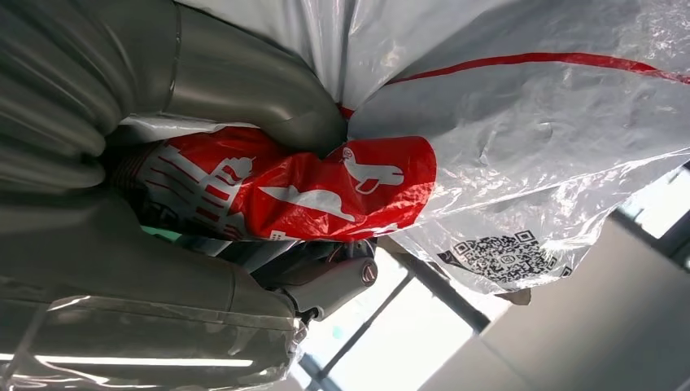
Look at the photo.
what is distance between the spot at (349, 375) and the spot at (338, 366)
(Unit: centimeters)

8

Could you estimate how far the spot at (654, 305) is from the camera? (Unit: centimeters)

162

Is the camera more than 410 cm away from the spot at (445, 314)? Answer yes or no.

No

If I'm looking through this camera, how far away is the spot at (378, 343)? (Unit: centimeters)

197

Could you estimate how far the spot at (338, 366) is from the camera? (Unit: centimeters)

203

What is the direct line distance between the spot at (378, 343) and the spot at (504, 322)? (Unit: centimeters)

68

the depth at the spot at (663, 316)? (Unit: centimeters)

161

Give me the depth of the spot at (504, 322). (Unit: centimeters)

181

